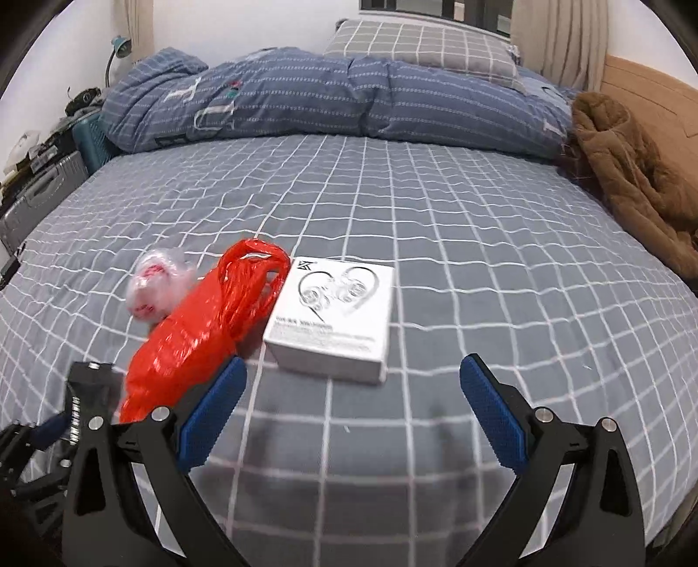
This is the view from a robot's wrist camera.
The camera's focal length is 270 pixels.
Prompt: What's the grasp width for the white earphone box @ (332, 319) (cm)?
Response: 7.1

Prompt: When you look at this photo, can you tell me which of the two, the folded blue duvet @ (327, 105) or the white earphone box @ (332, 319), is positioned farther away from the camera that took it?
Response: folded blue duvet

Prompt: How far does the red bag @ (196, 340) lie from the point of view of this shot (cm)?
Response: 13.1

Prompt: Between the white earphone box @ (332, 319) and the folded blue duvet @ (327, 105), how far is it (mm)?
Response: 588

